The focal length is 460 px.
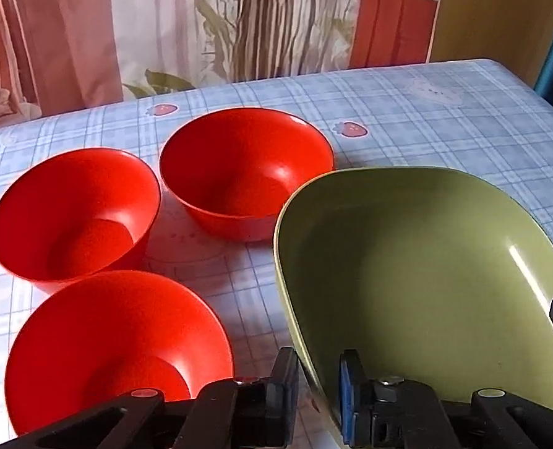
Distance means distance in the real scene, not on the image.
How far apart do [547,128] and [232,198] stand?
43.2cm

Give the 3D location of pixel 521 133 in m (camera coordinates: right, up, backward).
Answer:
(0.310, 0.119, -0.518)

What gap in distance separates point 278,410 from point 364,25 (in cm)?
51.6

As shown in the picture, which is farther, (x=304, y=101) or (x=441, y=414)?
(x=304, y=101)

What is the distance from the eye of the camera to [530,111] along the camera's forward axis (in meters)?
0.554

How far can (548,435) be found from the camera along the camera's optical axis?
0.219 ft

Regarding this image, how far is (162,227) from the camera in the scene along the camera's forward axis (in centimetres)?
39.1

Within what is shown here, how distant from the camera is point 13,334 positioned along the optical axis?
12.56 inches

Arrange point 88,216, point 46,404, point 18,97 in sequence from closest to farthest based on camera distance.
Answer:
point 46,404 → point 88,216 → point 18,97

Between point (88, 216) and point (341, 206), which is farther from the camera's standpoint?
point (88, 216)

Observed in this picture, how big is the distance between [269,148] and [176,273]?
14.4 cm

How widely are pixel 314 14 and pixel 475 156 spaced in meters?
0.250

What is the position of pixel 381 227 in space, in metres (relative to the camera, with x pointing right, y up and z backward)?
(0.051, -0.001, -0.220)

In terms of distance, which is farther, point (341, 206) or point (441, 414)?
point (341, 206)

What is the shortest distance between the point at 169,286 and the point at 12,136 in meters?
0.345

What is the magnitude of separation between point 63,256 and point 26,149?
6.92 inches

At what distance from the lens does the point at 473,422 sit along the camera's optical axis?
0.079 m

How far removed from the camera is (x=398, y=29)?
521 mm

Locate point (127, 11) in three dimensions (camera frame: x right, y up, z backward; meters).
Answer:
(-0.175, 0.243, -0.467)

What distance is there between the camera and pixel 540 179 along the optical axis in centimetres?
46.3

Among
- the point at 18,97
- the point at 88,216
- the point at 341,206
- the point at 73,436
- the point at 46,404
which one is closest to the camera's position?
the point at 73,436

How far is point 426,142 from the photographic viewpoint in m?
0.494

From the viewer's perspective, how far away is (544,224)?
41.8cm
